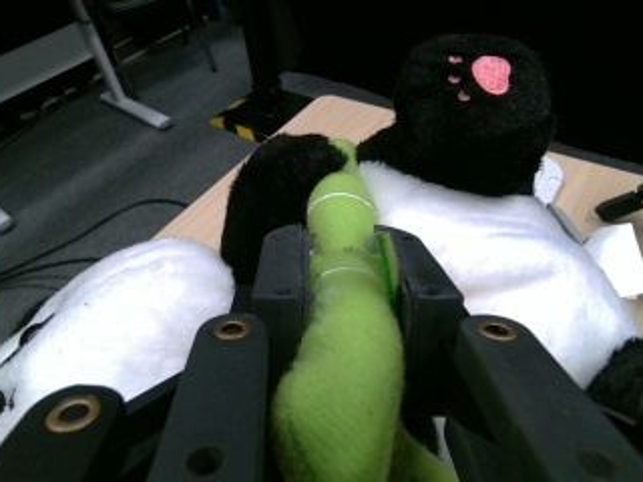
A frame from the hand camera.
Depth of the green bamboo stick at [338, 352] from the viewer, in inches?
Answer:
It's about 2.9 inches away.
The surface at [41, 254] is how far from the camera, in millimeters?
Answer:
It's 1413 millimeters away.
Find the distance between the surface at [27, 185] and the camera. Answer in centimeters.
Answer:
Its depth is about 167.3 centimeters.
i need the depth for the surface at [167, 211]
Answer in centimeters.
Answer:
The camera is 151.7 centimeters from the surface at [167, 211].
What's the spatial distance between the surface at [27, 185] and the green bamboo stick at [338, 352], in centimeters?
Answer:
Roughly 199.9 centimeters in a straight line.
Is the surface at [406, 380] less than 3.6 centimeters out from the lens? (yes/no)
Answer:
no
